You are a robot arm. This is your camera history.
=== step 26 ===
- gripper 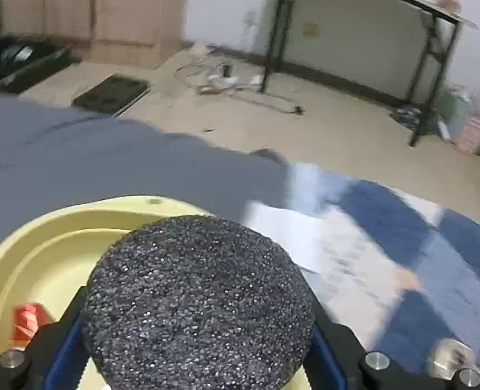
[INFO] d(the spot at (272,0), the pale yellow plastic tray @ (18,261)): 192.6 centimetres
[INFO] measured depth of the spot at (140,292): 8.5 centimetres
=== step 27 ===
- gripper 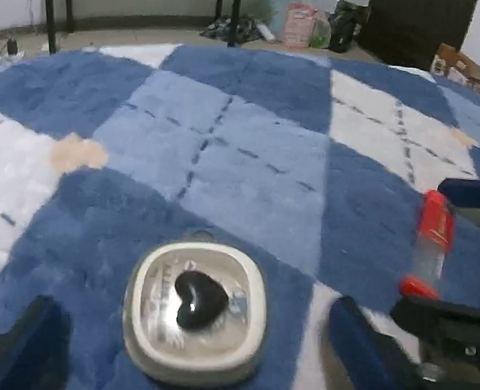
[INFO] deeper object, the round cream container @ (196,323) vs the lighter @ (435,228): The lighter
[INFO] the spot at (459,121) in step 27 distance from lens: 27.0 centimetres
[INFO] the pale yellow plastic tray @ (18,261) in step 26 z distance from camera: 23.6 centimetres
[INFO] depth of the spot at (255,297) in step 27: 10.0 centimetres
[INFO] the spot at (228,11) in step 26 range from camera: 181.7 centimetres
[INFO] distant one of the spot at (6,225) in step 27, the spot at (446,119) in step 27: The spot at (446,119) in step 27
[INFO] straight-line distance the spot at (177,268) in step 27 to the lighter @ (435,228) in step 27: 14.3 centimetres
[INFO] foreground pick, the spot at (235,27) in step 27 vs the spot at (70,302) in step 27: The spot at (70,302) in step 27
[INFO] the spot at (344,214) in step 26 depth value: 37.1 centimetres
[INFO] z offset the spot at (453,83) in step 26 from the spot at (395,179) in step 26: 38.6 centimetres
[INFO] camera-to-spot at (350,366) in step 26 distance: 7.3 centimetres
